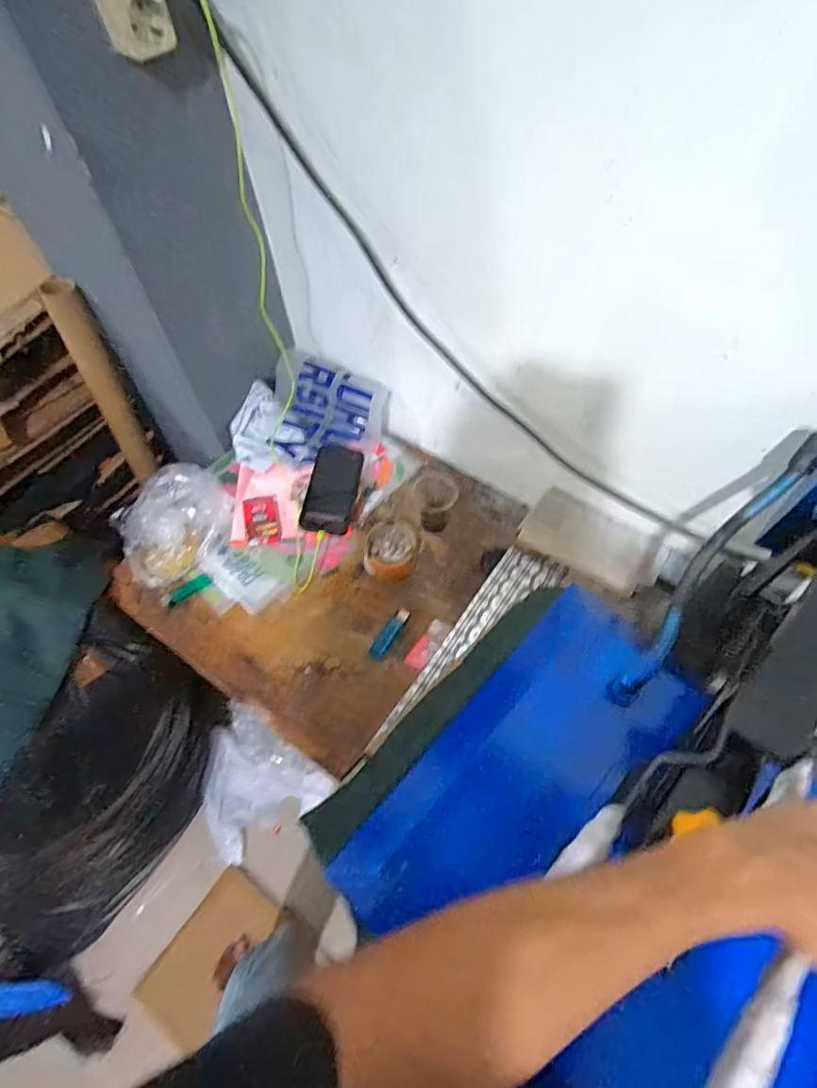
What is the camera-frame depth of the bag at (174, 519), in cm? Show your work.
Opposite edges: (217, 476), (130, 572)
Real size across the line of sight ≈ 20.1 cm
Size in the image = √((217 − 130)² + (572 − 476)²) = 130 px
Focal length ≈ 530 px
Distance = focal length × real size ÷ size in the image = 530 × 20.1 ÷ 130 = 81.9 cm
